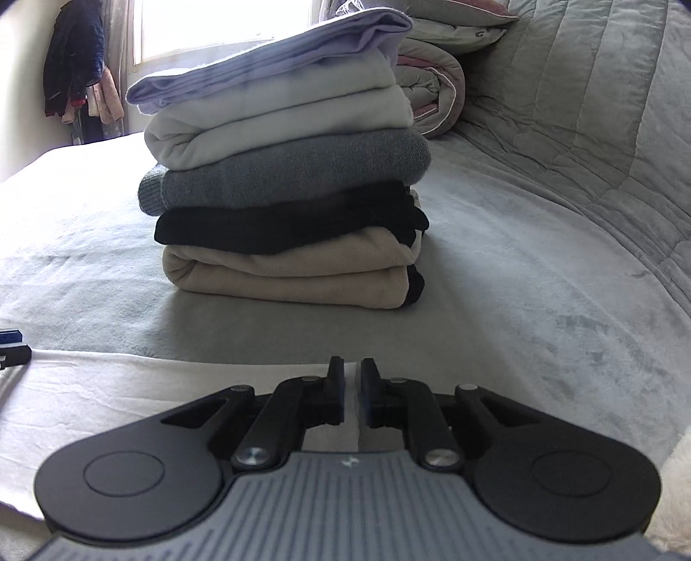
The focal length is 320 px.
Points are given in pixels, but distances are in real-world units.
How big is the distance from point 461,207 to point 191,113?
0.303 m

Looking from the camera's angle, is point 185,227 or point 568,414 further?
point 185,227

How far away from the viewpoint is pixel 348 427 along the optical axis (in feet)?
0.434

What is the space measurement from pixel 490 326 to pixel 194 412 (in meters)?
0.188

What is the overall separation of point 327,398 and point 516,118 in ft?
2.375

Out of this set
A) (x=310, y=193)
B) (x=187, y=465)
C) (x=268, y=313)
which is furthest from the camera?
(x=268, y=313)

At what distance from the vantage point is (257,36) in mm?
1810

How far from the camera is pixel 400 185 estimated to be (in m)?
0.186

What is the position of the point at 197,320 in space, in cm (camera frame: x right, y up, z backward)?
(-10.5, -2.4, -20.7)

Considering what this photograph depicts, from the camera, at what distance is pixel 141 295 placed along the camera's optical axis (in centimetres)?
22.6

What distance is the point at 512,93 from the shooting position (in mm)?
569

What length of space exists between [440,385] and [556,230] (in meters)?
0.259

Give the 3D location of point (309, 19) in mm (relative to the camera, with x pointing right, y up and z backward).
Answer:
(-281, 1937, -1721)

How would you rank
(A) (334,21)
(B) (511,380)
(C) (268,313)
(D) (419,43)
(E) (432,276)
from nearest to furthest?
1. (A) (334,21)
2. (B) (511,380)
3. (C) (268,313)
4. (E) (432,276)
5. (D) (419,43)

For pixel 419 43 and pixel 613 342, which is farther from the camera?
pixel 419 43

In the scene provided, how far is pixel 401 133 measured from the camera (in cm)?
17.7

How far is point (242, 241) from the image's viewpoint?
20.2 cm

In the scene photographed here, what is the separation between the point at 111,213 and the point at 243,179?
0.337m

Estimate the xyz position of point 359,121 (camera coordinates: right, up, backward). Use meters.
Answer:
(0.007, 0.101, -0.177)

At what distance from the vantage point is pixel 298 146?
182 millimetres

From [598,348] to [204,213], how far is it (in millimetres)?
296

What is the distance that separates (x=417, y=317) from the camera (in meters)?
0.212

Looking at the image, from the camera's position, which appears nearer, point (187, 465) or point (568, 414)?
point (187, 465)
